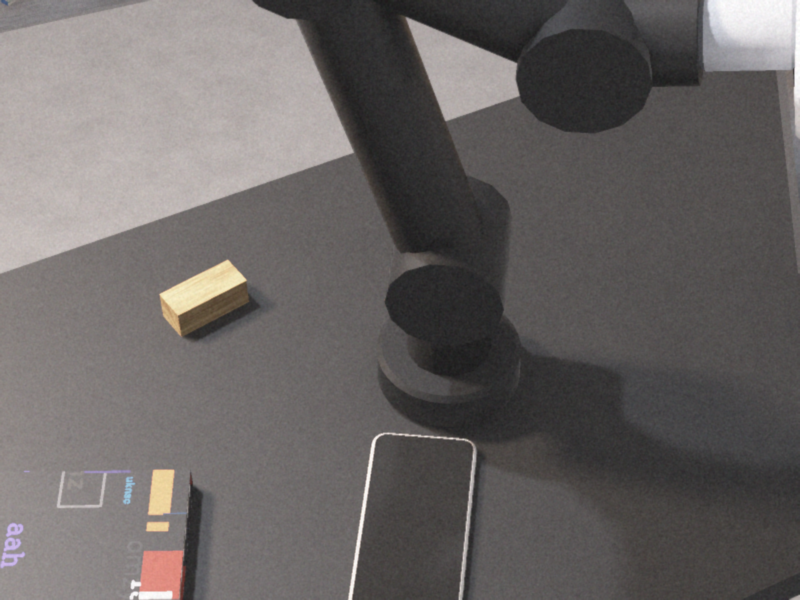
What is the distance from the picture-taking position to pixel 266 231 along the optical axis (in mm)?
1367

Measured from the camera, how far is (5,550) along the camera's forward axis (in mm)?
1134

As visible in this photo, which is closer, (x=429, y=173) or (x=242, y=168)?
(x=429, y=173)

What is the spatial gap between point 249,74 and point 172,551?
1.861 m

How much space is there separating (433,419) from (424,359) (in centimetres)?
4.5

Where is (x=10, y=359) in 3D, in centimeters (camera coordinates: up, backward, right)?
(-4.6, -127.6, -29.8)

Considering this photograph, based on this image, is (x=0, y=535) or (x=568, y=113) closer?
(x=568, y=113)

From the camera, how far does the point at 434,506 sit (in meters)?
1.168

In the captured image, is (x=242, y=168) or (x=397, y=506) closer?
(x=397, y=506)

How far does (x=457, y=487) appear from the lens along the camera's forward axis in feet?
3.869

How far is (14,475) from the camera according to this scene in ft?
3.863

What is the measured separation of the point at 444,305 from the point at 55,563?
31.6cm

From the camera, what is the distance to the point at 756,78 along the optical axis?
1492 millimetres

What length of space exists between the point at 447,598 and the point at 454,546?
0.042 m

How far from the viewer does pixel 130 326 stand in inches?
51.11

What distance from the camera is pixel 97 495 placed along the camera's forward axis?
1165 millimetres

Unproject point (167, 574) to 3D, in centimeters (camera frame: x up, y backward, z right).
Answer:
(-18.4, -112.0, -15.6)
